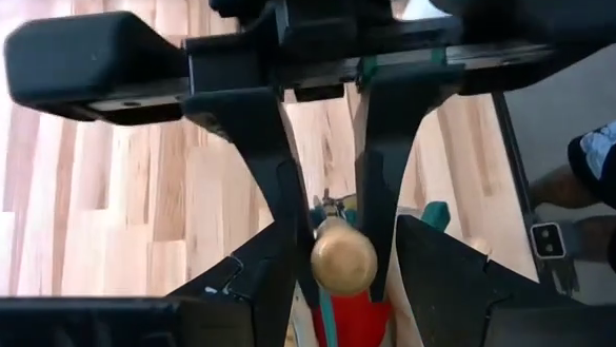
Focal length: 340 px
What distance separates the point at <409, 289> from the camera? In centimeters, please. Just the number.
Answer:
9.4
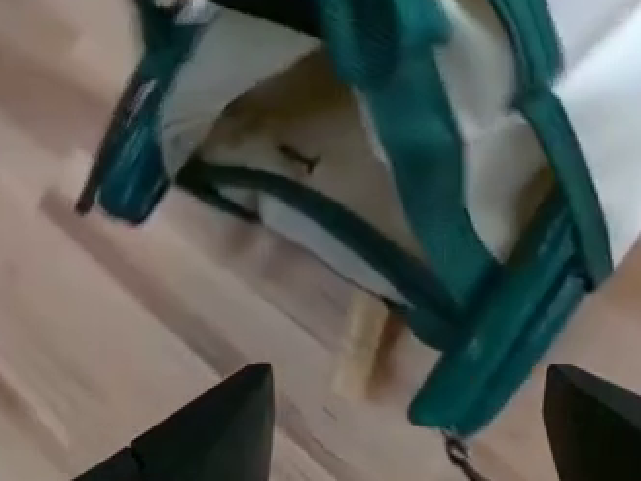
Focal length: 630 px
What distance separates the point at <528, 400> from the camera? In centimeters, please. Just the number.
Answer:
25.5
